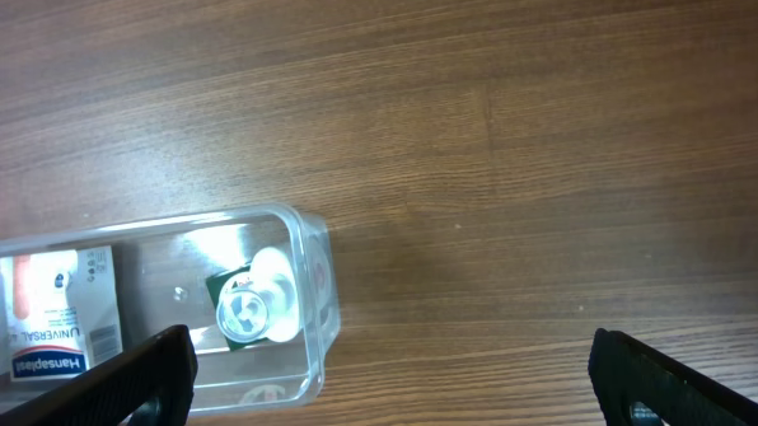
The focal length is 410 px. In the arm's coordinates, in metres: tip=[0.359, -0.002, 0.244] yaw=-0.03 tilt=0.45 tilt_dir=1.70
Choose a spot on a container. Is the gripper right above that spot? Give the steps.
Container: pixel (176, 249)
Spot straight below the gripper: (428, 242)
Gap right in the picture ≈ -0.230 m
Gap up in the picture ≈ -0.011 m
Picture right, in the arm's axes = (cos(yaw), sin(yaw)) = (cos(-0.03), sin(-0.03)) = (1.000, -0.030)
Picture up, in the arm's axes = (-sin(yaw), cos(yaw)) = (0.030, 1.000)
Move = gap right * picture right + gap up * picture up = -0.230 * (1.000, -0.030) + (-0.011) * (0.030, 1.000) = (-0.230, -0.004) m
Goal = tip + move = (0.359, -0.002) + (-0.230, -0.004) = (0.129, -0.006) m
Length of the move = sqrt((-0.230)^2 + (-0.004)^2) = 0.230 m
Lined up (within 0.02 m)? 0.230 >= 0.02, so no
